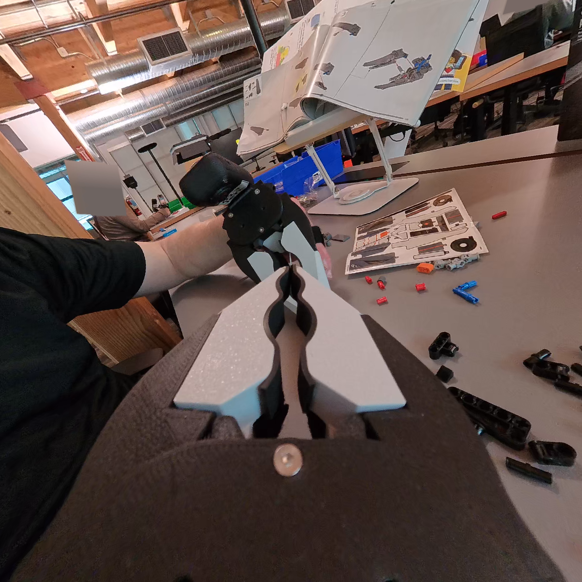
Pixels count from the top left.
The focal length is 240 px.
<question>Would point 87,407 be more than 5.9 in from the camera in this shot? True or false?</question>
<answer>True.</answer>
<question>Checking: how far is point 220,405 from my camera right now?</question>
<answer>~63 mm.</answer>
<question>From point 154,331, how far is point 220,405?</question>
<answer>~926 mm.</answer>
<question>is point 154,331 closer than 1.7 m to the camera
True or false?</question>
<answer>True.</answer>
